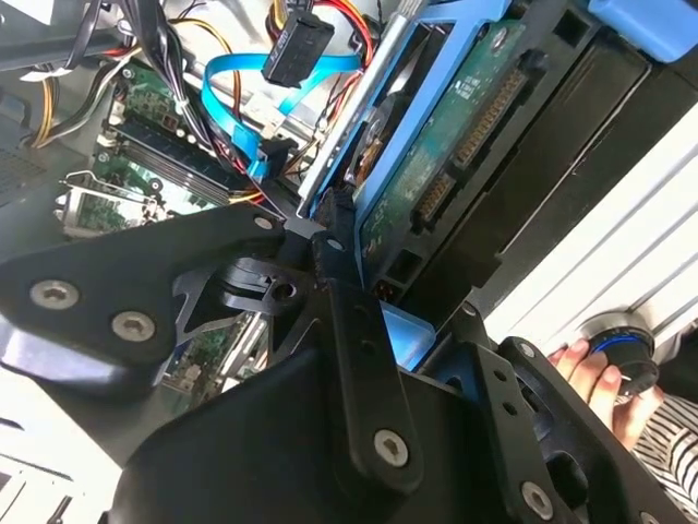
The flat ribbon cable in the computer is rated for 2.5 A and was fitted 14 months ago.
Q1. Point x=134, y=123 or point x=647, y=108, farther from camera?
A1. point x=134, y=123

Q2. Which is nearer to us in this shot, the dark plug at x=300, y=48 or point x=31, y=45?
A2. the dark plug at x=300, y=48

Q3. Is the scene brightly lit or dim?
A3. Bright

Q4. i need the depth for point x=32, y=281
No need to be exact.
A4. 7 cm

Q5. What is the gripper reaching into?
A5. An open computer case

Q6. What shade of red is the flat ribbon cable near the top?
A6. Blue

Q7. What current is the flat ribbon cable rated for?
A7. The flat ribbon cable is rated for 2.5 A.

